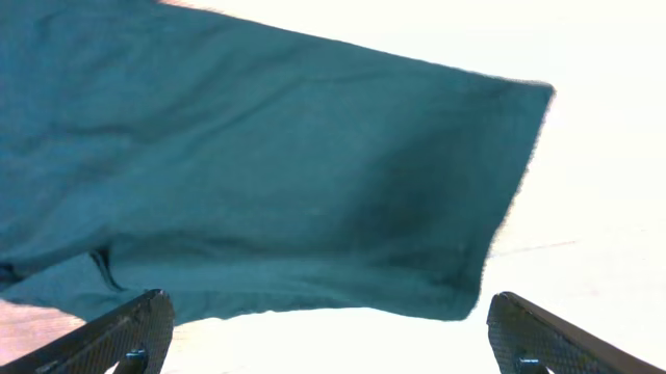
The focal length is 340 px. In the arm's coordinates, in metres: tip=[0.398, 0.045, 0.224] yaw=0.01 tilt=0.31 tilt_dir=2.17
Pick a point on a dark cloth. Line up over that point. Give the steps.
Dark cloth: pixel (257, 167)
Spot straight below the gripper: (374, 182)
Error right in the picture: about -0.119 m
Error up in the picture: about 0.010 m
Picture right, in the arm's axes = (cos(yaw), sin(yaw)) = (cos(0.01), sin(0.01)) = (1.000, 0.010)
Picture up, in the arm's axes = (-sin(yaw), cos(yaw)) = (-0.010, 1.000)
Move = error right * picture right + error up * picture up = -0.119 * (1.000, 0.010) + 0.010 * (-0.010, 1.000) = (-0.119, 0.009) m
Target = tip + move = (0.398, 0.045) + (-0.119, 0.009) = (0.279, 0.054) m
Length of the move = sqrt((-0.119)^2 + 0.009^2) = 0.119 m
Already lined up (within 0.02 m)? 0.119 >= 0.02, so no
